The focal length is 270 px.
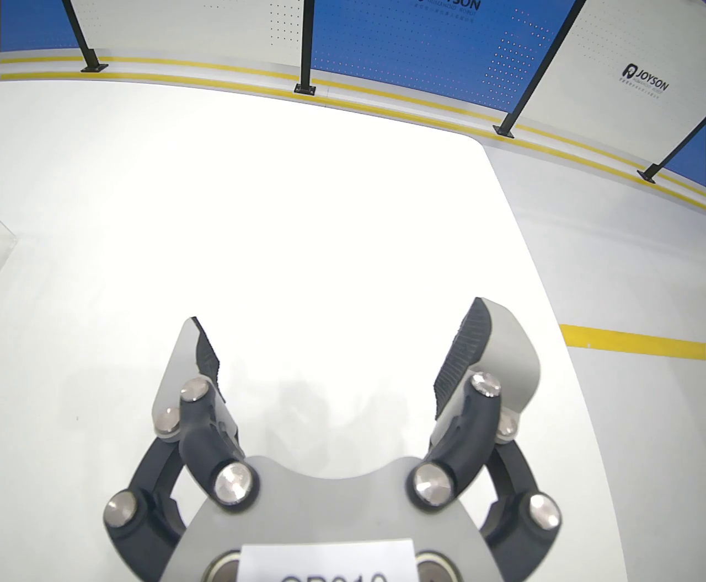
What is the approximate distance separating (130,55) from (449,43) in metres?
1.756

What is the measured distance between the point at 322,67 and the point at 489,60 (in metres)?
1.034

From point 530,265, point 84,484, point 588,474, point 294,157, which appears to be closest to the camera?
point 84,484

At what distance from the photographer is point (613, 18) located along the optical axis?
4.625 ft

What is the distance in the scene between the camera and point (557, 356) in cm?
23.2

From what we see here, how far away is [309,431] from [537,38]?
2379 millimetres

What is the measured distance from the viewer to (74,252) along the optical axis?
226 mm

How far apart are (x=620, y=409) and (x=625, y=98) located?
222.3cm

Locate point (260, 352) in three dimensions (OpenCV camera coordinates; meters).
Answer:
(-0.063, 0.053, 0.201)

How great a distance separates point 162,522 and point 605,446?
4.517 ft

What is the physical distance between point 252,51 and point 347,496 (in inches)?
70.90

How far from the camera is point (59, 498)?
13.5 centimetres

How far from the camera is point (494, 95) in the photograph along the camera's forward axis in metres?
1.765

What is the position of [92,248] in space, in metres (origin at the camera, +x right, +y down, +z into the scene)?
(-0.222, -0.029, 0.231)

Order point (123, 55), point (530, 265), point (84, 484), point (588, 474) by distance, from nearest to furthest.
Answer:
1. point (84, 484)
2. point (588, 474)
3. point (530, 265)
4. point (123, 55)

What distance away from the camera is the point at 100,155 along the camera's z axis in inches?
11.71

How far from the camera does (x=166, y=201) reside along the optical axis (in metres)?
0.273

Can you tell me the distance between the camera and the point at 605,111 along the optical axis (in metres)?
1.849

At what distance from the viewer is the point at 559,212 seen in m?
1.624

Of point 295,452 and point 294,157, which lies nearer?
point 295,452

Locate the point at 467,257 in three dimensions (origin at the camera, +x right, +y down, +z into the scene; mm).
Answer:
(131, -25, 287)

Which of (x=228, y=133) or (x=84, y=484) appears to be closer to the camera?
(x=84, y=484)

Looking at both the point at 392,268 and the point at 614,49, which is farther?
the point at 614,49
